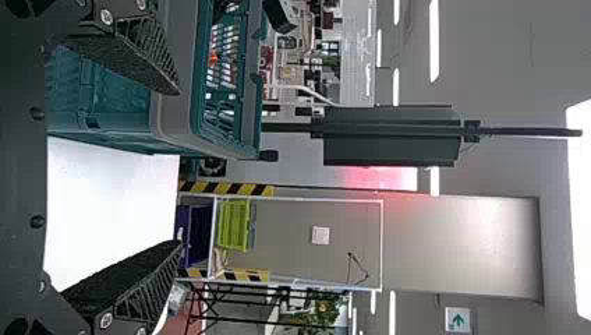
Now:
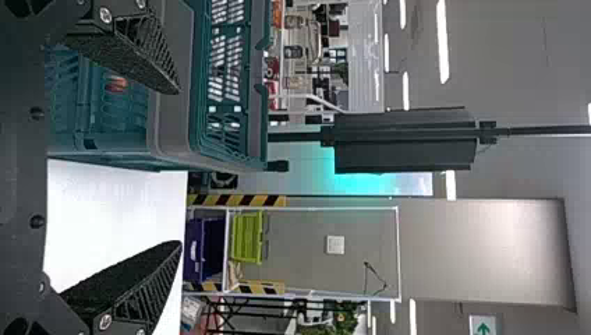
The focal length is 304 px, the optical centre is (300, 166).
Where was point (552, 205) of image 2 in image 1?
[529, 204]
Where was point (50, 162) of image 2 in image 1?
[51, 141]
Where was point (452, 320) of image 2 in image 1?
[429, 311]
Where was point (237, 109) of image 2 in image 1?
[232, 97]
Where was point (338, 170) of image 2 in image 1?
[326, 162]
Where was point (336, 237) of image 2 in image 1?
[321, 228]
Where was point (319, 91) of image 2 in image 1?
[310, 83]
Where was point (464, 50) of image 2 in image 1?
[455, 50]
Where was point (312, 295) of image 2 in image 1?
[296, 283]
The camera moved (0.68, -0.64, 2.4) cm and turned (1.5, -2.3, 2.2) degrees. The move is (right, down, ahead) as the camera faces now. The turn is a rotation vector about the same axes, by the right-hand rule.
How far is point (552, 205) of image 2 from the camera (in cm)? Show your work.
In image 1: (529, 204)
Lens distortion: small
With the camera's turn undone = (529, 204) rotated by (-1.5, 2.3, -2.2) degrees = (551, 204)
Parallax in x = 551 - 552 = -1 px, too small to triangulate
Depth: about 206.4 cm
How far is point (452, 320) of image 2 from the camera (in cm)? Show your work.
In image 1: (429, 311)
Lens distortion: small
With the camera's turn undone = (429, 311) rotated by (-1.5, 2.3, -2.2) degrees = (451, 318)
Parallax in y = 318 - 320 = -2 px, too small to triangulate
Depth: about 314.4 cm
